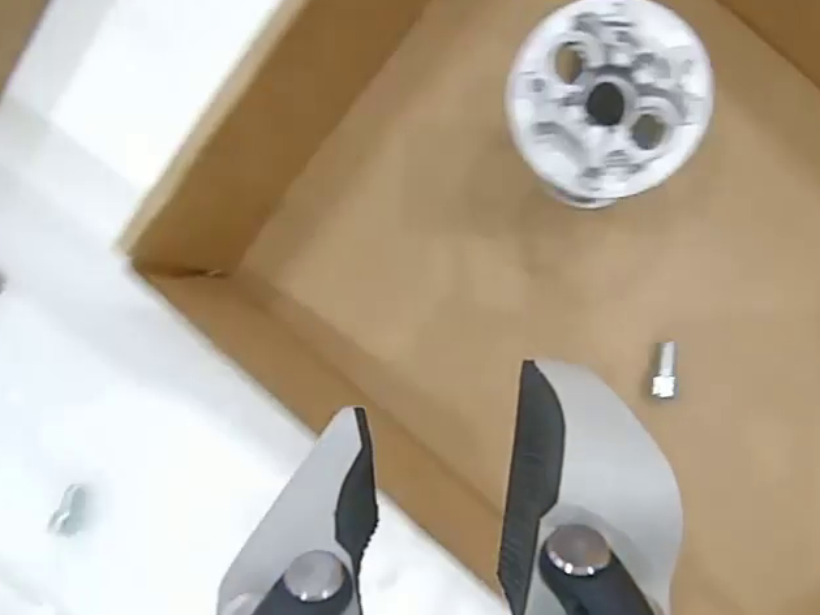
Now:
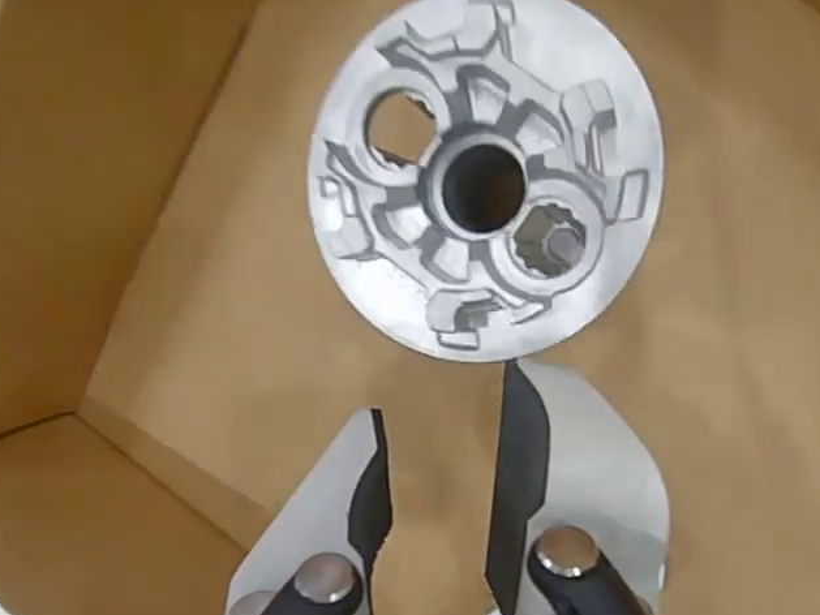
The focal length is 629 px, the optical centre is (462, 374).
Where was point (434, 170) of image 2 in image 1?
[583, 91]
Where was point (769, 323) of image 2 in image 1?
[740, 231]
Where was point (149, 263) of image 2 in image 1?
[315, 165]
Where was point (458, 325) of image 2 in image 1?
[592, 168]
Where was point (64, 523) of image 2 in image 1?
[246, 334]
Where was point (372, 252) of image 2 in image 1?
[546, 123]
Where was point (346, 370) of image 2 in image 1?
[455, 252]
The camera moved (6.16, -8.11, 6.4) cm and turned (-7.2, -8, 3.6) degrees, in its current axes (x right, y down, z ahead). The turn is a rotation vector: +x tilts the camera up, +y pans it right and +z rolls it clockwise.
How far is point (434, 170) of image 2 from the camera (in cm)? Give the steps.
In image 1: (583, 91)
Lens distortion: small
Corrected for the turn = (583, 91) rotated by (7.2, 8, -3.6) degrees = (667, -35)
Shift in x = 667 − 434 = 233 px
Pixels from centre = 667 − 462 = 205 px
Depth = (focal length × move right − pixels from centre × move ahead) / shift = (629 × 6.16 − 205 × 6.4) / 233 = (3874.64 − 1312) / 233 = 2562.64 / 233 = 11.0 cm
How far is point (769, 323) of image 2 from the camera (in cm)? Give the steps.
In image 1: (740, 231)
Lens distortion: small
Corrected for the turn = (740, 231) rotated by (7.2, 8, -3.6) degrees = (854, 107)
Shift in y = 107 − 323 = -216 px
Pixels from centre = 107 − 374 = -267 px
Depth = (focal length × move down − pixels from centre × move ahead) / shift = (629 × (-8.11) − (-267) × 6.4) / (-216) = (-5101.19 − (-1708.8)) / (-216) = -3392.39 / (-216) = 15.7 cm
